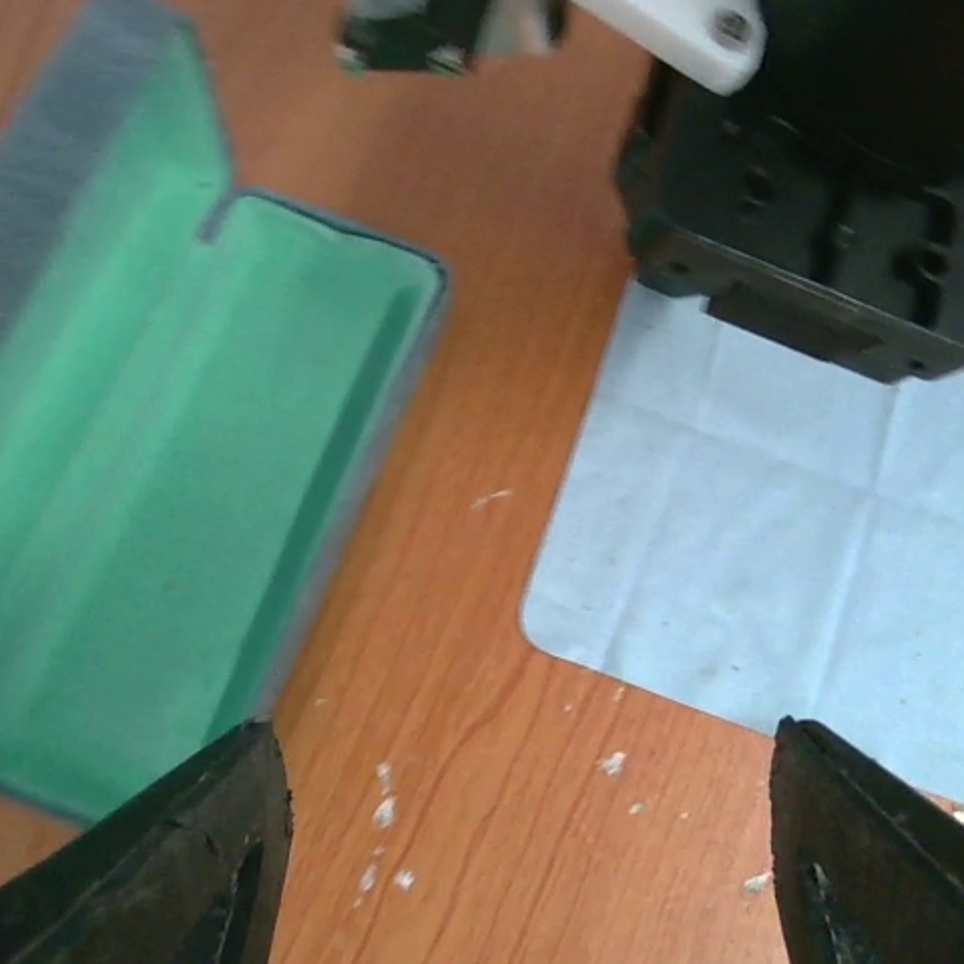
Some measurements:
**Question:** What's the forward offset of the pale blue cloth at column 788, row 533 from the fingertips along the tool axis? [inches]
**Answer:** 4.7 inches.

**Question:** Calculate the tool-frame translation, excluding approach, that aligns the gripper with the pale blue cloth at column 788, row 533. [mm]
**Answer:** 73 millimeters to the right / 31 millimeters down.

